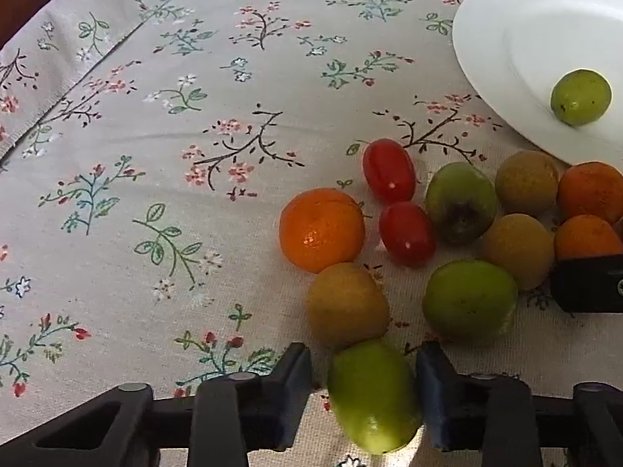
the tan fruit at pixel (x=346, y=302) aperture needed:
26 mm
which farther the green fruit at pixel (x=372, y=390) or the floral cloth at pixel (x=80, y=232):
The floral cloth
